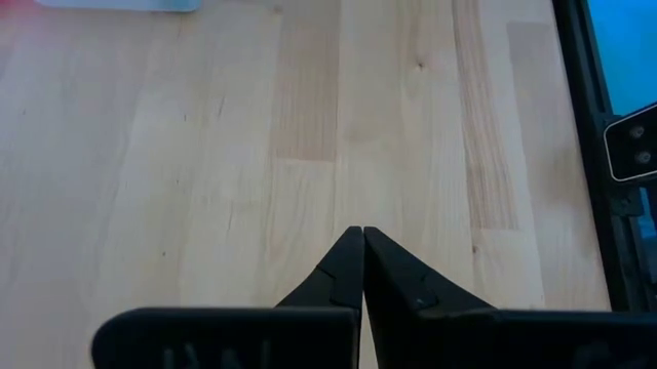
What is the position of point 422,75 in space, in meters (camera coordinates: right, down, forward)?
(0.071, -0.088, 0.259)

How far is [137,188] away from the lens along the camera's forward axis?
0.708 feet

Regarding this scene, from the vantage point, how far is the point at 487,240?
22.6 centimetres

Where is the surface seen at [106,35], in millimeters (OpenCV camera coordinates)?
(-169, -115, 246)

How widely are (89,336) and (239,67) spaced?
19.8cm

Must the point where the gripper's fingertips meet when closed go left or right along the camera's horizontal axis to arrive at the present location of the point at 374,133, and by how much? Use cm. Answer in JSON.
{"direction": "right", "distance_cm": 2.1}

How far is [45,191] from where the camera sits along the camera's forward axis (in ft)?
0.690

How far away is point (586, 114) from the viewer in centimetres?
25.8

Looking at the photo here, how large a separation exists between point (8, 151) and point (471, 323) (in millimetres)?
291

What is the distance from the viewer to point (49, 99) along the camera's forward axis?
22.8cm

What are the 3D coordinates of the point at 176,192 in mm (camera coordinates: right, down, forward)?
(-102, 3, 217)

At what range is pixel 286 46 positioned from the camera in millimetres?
256

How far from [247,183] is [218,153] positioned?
0.030m

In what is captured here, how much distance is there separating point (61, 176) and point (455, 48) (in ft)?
0.989

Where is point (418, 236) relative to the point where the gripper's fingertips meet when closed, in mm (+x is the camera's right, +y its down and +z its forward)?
(48, 13, 113)

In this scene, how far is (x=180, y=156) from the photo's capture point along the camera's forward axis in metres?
0.224

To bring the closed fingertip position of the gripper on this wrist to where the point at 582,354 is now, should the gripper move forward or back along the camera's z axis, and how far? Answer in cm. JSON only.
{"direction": "back", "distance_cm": 7.4}

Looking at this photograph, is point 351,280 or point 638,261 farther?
point 638,261

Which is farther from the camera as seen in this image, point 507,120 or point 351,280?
point 507,120

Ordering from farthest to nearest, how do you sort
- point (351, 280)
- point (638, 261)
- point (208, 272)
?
point (638, 261), point (208, 272), point (351, 280)

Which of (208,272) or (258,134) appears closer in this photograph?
(208,272)

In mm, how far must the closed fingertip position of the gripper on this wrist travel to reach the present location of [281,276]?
112

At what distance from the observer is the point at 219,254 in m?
0.208

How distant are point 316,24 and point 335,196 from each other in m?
0.143

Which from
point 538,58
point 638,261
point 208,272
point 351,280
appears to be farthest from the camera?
point 538,58

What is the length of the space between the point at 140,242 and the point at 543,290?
0.263m

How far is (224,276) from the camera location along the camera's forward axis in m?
0.205
